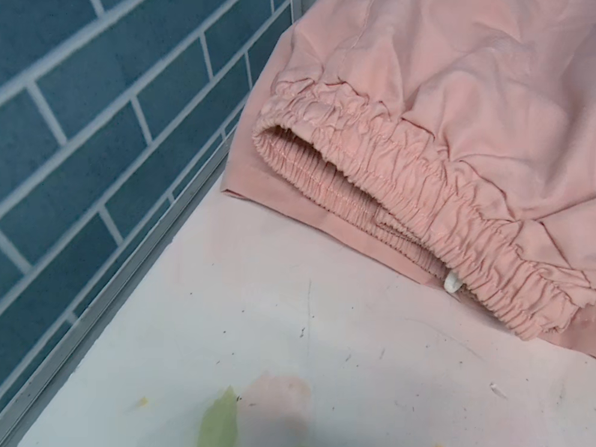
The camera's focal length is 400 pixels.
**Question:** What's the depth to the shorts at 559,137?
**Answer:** 0.212m.

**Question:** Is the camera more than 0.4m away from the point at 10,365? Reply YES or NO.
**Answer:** NO.

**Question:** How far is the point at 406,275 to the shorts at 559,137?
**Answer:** 0.107m.

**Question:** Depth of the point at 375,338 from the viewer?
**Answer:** 0.219m.

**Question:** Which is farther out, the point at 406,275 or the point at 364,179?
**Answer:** The point at 406,275.

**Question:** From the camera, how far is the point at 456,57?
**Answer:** 0.243m.

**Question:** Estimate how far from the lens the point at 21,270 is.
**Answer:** 0.270m.

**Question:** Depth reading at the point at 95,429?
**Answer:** 0.200m.

